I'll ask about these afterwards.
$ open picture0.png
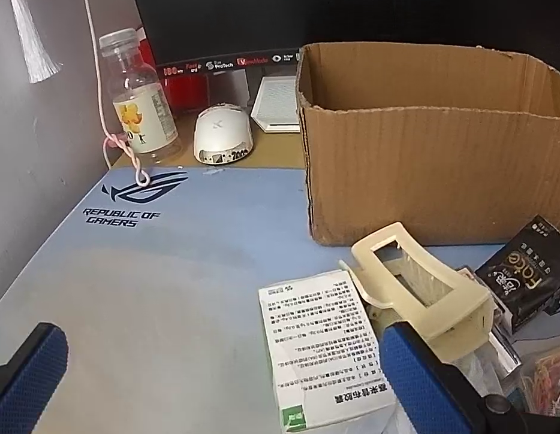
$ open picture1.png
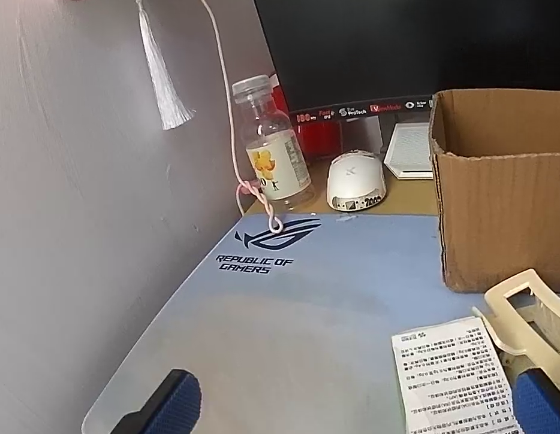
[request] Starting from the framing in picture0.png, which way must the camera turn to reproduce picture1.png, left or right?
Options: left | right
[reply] left
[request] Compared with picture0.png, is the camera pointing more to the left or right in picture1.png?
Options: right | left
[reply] left
